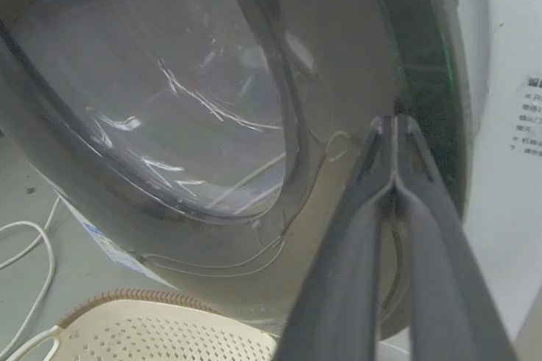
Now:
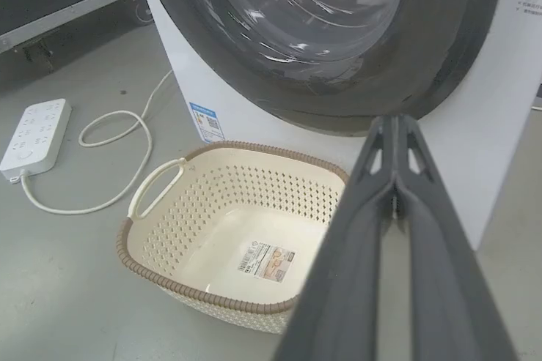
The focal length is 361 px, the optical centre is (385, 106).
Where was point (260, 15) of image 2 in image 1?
[134, 128]
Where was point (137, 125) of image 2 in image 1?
[38, 241]
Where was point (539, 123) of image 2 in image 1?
hidden
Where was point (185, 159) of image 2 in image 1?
[61, 327]
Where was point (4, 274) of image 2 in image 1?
out of view
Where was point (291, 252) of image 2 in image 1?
out of view
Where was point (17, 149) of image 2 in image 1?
out of view
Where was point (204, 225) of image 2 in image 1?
out of view
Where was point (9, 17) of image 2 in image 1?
out of view
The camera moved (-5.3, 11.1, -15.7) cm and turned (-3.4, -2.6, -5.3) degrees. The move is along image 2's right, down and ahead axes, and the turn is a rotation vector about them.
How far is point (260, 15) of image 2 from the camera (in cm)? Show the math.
Match in image 1: (134, 128)
Lens distortion: small
Without the rotation = (134, 128) rotated by (3.4, 2.6, 5.3) degrees = (158, 84)
Shift in x = 158 - 260 = -102 px
Pixels from centre = 158 - 385 = -227 px
Depth = (focal length · move right - pixels from centre · move ahead) / shift = (361 · (-5.3) - (-227) · (-15.7)) / (-102) = (-1913.3 - 3563.9) / (-102) = -5477.2 / (-102) = 53.7 cm
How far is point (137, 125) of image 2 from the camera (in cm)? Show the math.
Match in image 1: (38, 241)
Lens distortion: too large to triangulate
Depth by eye ≈ 86.8 cm
